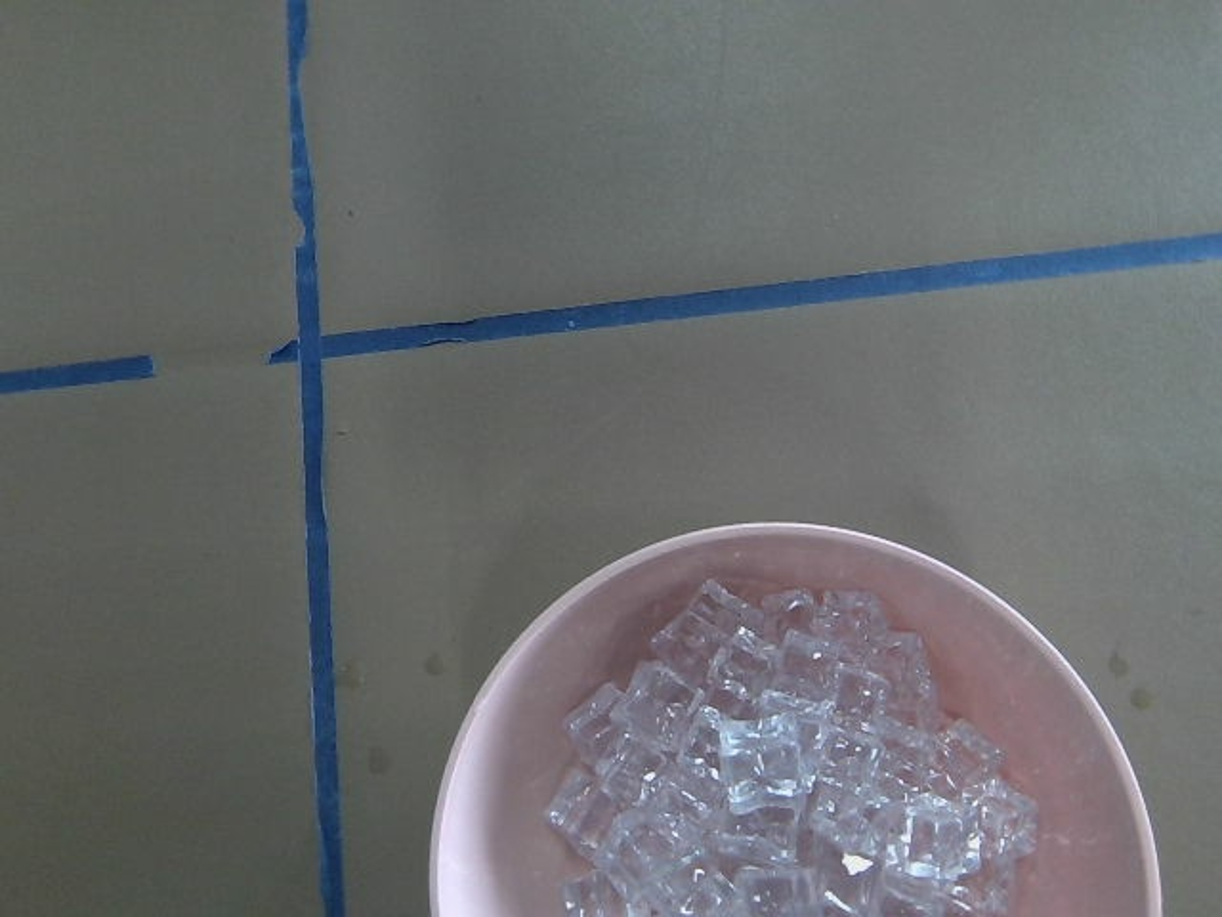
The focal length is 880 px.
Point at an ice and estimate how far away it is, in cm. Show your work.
Pixel: (760, 768)
Edges: (756, 721), (764, 805)
Apparent size = √((764 − 756)² + (805 − 721)²) = 84 px
True size ≈ 2.7 cm
Distance from the camera = focal length × true size ÷ apparent size = 880 × 2.7 ÷ 84 = 28.3 cm
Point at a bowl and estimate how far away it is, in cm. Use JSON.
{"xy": [503, 864], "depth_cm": 29.8}
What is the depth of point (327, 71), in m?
0.39
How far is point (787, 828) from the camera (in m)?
0.29
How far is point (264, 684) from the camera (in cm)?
36.9
